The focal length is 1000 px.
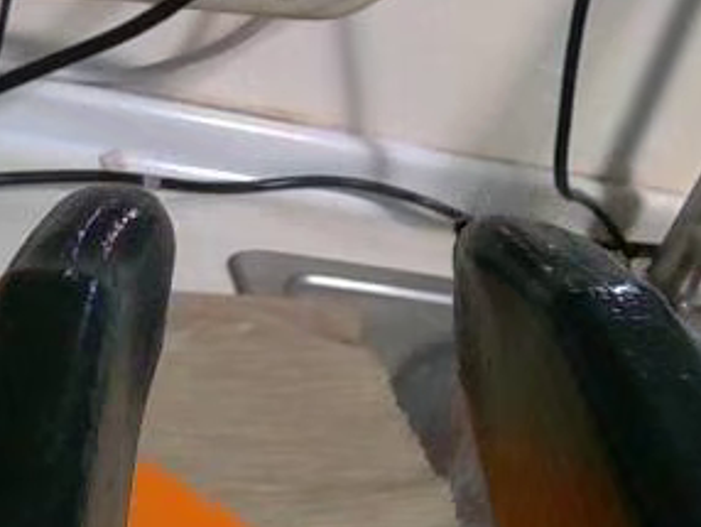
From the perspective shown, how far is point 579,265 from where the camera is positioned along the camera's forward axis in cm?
8.6

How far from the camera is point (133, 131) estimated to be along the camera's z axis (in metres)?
0.462

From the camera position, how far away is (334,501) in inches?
12.36

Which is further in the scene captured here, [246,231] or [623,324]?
[246,231]

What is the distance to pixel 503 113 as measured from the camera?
21.41 inches

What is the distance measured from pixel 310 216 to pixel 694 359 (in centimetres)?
42.4

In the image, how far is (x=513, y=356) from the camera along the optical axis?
0.089 meters

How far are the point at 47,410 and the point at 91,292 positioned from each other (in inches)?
0.51

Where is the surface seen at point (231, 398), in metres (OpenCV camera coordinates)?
(-0.040, 0.045, 0.340)

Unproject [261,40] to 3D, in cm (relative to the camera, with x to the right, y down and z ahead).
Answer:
(-4.3, -10.7, 47.1)

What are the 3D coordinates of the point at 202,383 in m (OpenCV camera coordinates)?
(-0.051, 0.041, 0.342)

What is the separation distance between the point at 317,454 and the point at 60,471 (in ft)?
0.897

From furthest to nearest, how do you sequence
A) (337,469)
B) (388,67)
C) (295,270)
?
1. (388,67)
2. (295,270)
3. (337,469)

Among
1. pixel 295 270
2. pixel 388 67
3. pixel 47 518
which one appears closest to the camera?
pixel 47 518

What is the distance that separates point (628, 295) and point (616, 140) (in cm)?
51.8

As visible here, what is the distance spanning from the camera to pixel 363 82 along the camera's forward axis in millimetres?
505

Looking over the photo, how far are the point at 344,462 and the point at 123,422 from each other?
0.845ft

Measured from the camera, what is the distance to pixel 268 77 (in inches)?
19.06

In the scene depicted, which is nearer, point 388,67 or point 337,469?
point 337,469

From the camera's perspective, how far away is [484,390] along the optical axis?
0.329 ft

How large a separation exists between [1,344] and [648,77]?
536mm

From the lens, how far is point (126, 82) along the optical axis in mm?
458

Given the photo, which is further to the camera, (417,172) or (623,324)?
(417,172)
